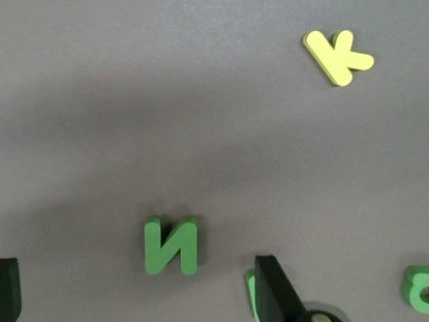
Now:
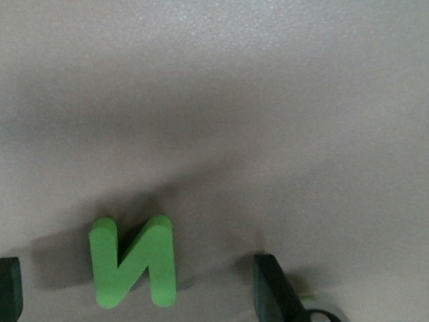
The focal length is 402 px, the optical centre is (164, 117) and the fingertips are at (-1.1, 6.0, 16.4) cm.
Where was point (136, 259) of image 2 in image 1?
[173, 243]
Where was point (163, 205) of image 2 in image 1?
[192, 210]
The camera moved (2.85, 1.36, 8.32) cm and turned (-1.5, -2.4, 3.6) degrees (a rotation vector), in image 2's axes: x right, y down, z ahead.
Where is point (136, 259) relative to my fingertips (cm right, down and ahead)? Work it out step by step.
Same point in image 1: (173, 243)
Lens distortion: small
Corrected for the turn = (173, 243) rotated by (1.5, 2.4, -3.6) degrees = (197, 230)
Shift in x = 197 - 136 = 61 px
Pixels from centre = 197 - 164 = 33 px
Depth = (focal length * move right - pixels from centre * move ahead) / shift = (402 * 2.85 - 33 * 8.32) / 61 = (1145.7 - 274.56) / 61 = 871.14 / 61 = 14.3 cm
Right of the camera = (x - centre x) * depth / focal length = (136 - 164) * 14.3 / 402 = -1.0 cm
Down from the camera = (y - centre y) * depth / focal length = (259 - 117) * 14.3 / 402 = 5.1 cm
Offset = (right, down, depth) - fingertips = (-1.0, 5.1, 14.3) - (-1.1, 6.0, 16.4) = (0.1, -0.9, -2.1) cm
Between the fingers? maybe
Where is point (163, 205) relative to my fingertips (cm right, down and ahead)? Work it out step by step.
Same point in image 1: (192, 210)
Lens distortion: small
Corrected for the turn = (192, 210) rotated by (1.5, 2.4, -3.6) degrees = (214, 197)
Shift in x = 214 - 163 = 51 px
Pixels from centre = 214 - 164 = 50 px
Depth = (focal length * move right - pixels from centre * move ahead) / shift = (402 * 2.85 - 50 * 8.32) / 51 = (1145.7 - 416) / 51 = 729.7 / 51 = 14.3 cm
Right of the camera = (x - centre x) * depth / focal length = (163 - 164) * 14.3 / 402 = 0.0 cm
Down from the camera = (y - centre y) * depth / focal length = (205 - 117) * 14.3 / 402 = 3.1 cm
Offset = (right, down, depth) - fingertips = (0.0, 3.1, 14.3) - (-1.1, 6.0, 16.4) = (1.1, -2.9, -2.1) cm
Between the fingers? no
